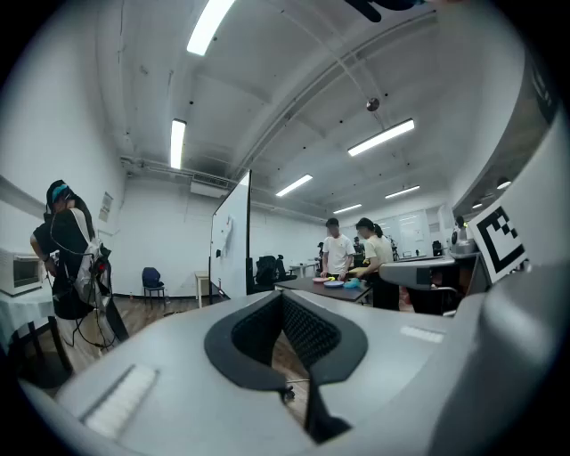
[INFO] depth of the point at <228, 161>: 293.1 centimeters
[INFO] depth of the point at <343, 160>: 328.9 centimeters
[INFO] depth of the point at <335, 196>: 536.1 centimeters
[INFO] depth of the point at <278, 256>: 432.8 centimeters
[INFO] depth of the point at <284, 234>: 491.4 centimeters
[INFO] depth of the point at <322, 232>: 642.4 centimeters
